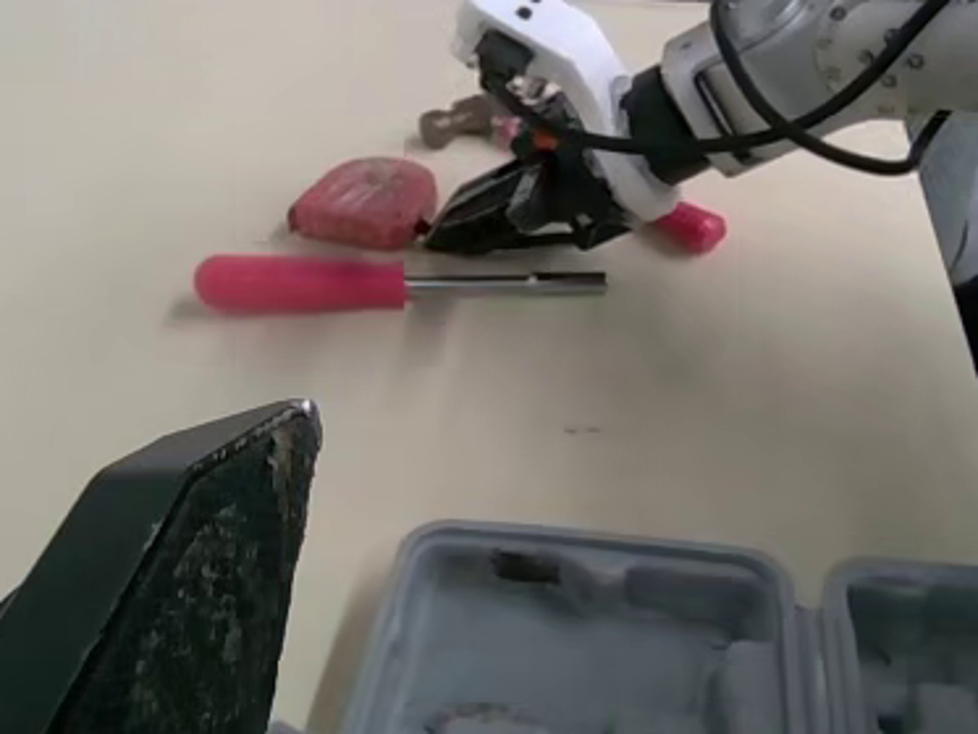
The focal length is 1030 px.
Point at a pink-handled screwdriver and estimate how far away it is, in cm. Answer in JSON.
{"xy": [232, 284], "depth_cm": 43.1}
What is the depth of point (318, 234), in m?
0.47
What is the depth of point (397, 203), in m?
0.47
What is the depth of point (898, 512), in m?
0.34
